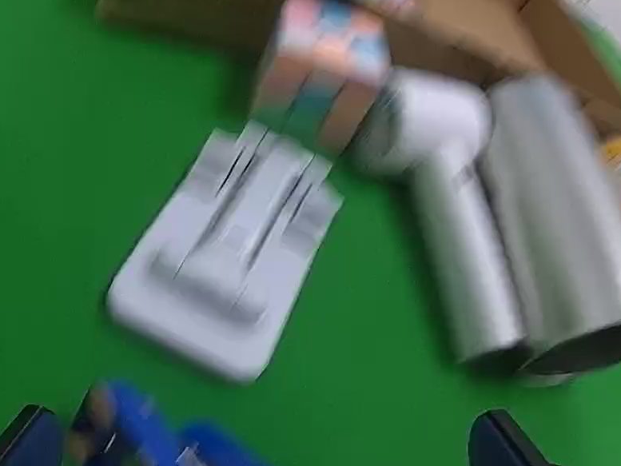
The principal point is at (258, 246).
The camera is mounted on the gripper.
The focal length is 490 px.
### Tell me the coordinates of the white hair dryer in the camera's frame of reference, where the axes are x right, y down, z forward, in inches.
(3.6, -1.5, 9.2)

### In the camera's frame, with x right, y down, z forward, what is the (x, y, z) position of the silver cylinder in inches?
(5.8, -0.8, 8.0)

